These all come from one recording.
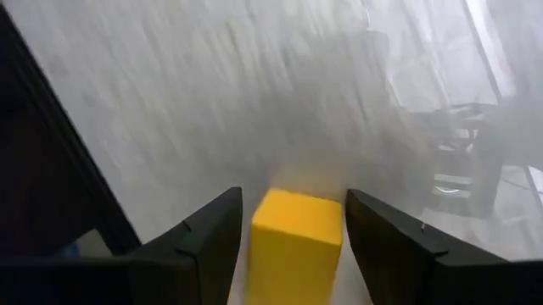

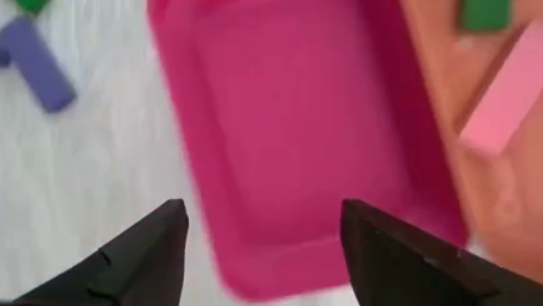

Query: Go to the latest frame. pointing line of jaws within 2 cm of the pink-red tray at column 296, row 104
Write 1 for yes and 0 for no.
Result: 0
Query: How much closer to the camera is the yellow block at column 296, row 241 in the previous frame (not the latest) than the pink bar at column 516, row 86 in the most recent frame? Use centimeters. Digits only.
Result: 13.8
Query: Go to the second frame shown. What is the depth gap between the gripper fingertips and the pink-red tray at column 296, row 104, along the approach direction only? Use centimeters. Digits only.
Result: 17.3
